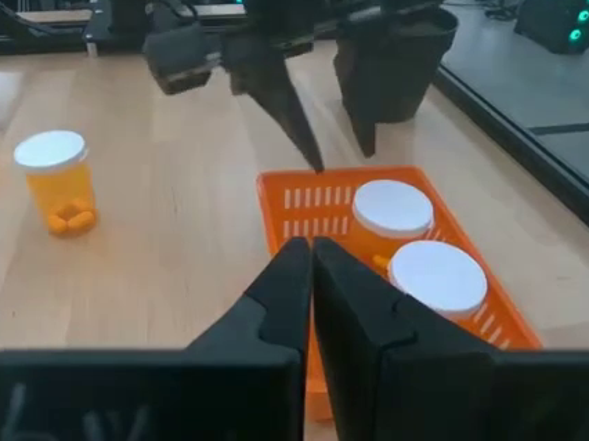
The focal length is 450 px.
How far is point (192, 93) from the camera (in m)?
0.507
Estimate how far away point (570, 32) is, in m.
2.897
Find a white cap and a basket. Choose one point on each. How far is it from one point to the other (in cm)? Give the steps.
White cap: at (390, 206), depth ≈ 26.6 cm
Basket: at (304, 198), depth ≈ 30.6 cm
Offset across the image ≈ 4.8 cm
Depth offset = 30.6 - 26.6 = 4.0 cm
Total distance = √(offset across the image² + depth offset²) = √(4.8² + 4.0²) = 6.2 cm
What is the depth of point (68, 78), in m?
0.531
